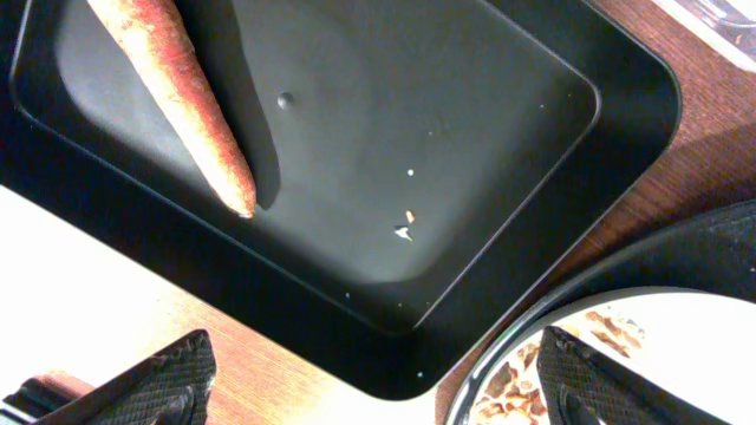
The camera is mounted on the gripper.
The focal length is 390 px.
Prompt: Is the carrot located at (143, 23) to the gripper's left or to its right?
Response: Left

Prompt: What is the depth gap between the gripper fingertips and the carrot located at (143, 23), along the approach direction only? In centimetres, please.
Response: 9.4 centimetres

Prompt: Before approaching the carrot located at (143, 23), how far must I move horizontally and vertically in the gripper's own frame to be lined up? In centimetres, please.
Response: Left by 9.1 centimetres, then up by 7.4 centimetres

